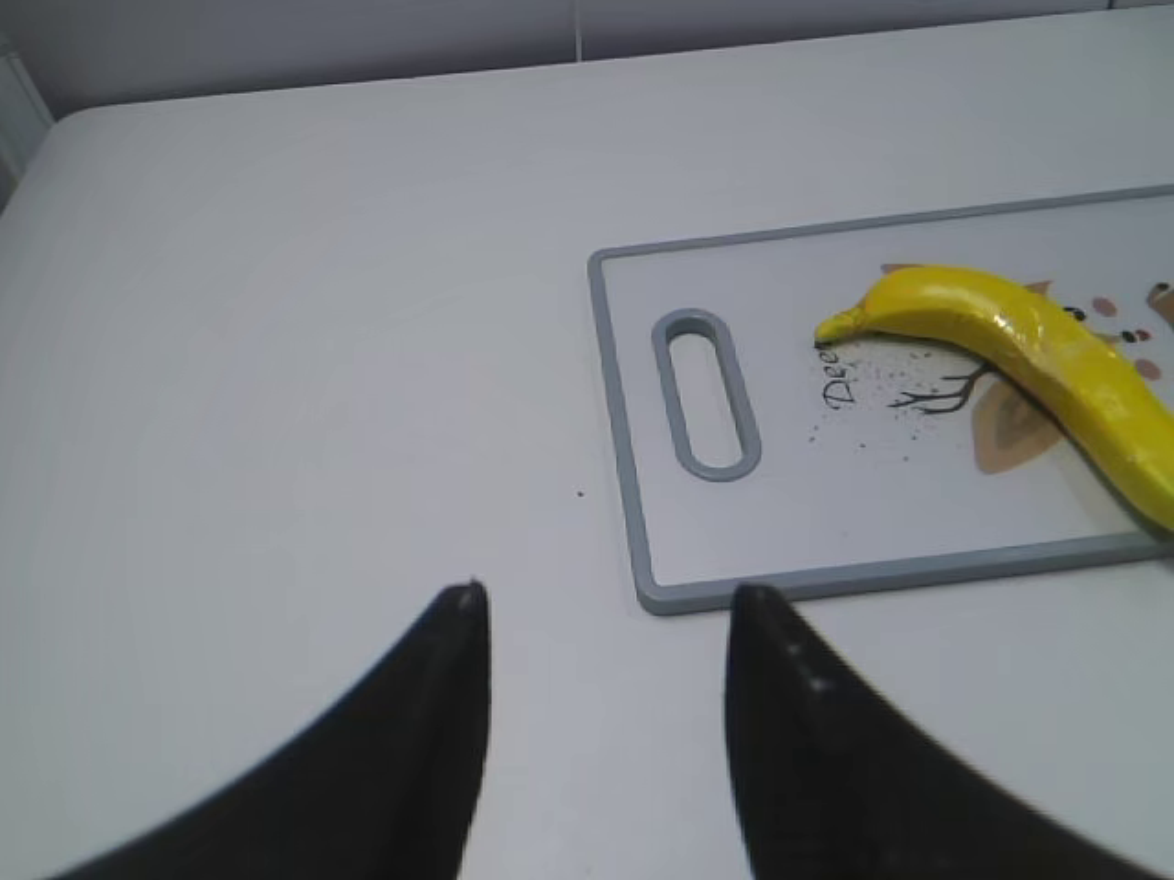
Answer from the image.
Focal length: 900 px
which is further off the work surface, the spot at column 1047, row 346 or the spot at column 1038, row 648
The spot at column 1047, row 346 is higher.
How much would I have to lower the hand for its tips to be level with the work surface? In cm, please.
The drop is 22.9 centimeters.
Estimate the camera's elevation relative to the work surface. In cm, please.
The camera is at 34.2 centimeters.
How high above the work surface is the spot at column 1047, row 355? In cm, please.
It's 3.3 centimeters up.
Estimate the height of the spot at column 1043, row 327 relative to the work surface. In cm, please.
Its height is 3.5 centimeters.
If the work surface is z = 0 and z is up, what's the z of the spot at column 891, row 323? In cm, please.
Its height is 1.7 centimeters.
